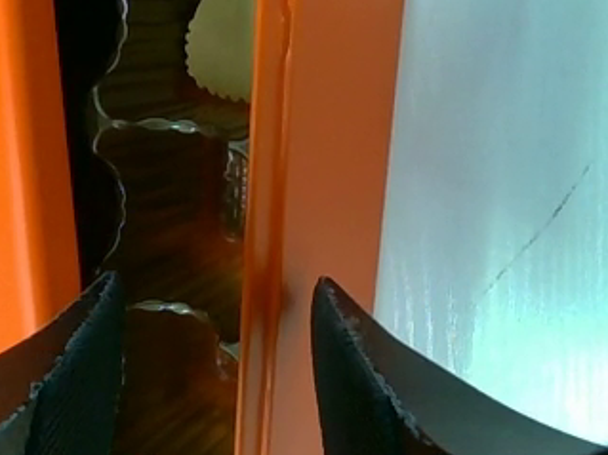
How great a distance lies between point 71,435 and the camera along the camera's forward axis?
3.68 inches

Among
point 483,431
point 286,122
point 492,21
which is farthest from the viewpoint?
point 492,21

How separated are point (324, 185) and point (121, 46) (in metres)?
0.052

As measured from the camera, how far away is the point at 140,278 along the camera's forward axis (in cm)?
16.3

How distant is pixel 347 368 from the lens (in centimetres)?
10.5

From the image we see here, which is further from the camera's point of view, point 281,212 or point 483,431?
point 281,212

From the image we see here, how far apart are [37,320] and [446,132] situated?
0.327ft

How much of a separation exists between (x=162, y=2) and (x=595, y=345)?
0.397ft

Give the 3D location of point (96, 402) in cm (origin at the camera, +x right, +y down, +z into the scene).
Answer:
(-3.0, 2.5, 10.5)

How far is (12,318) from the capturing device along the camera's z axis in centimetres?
15.0

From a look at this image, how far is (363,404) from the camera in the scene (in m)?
0.095

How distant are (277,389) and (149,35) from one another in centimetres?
7.9

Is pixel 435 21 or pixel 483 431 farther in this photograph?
pixel 435 21

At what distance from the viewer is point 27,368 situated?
95 mm

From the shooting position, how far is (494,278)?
178 millimetres

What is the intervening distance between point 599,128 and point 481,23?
1.31 inches

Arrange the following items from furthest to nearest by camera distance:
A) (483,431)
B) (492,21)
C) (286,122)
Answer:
(492,21), (286,122), (483,431)

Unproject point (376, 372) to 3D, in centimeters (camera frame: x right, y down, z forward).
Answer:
(0.9, 1.9, 9.8)

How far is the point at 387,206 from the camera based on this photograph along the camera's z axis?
18.6 centimetres

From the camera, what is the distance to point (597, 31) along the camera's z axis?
0.156 meters

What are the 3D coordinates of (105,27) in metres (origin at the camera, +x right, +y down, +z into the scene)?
(-0.041, -0.042, 0.151)

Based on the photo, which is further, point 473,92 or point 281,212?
point 473,92

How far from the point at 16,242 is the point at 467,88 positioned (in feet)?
0.338
